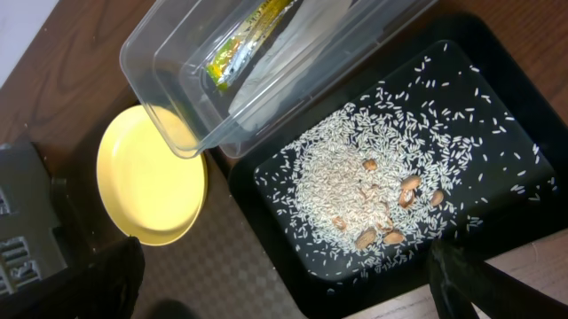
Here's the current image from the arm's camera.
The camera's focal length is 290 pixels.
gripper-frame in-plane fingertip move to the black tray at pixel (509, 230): Right 198 mm, then down 89 mm.
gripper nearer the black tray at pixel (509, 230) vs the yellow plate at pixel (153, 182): The black tray.
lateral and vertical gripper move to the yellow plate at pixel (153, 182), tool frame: Left 179 mm, then down 123 mm.
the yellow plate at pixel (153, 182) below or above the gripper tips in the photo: Above.
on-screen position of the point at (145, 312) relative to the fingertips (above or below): Below.
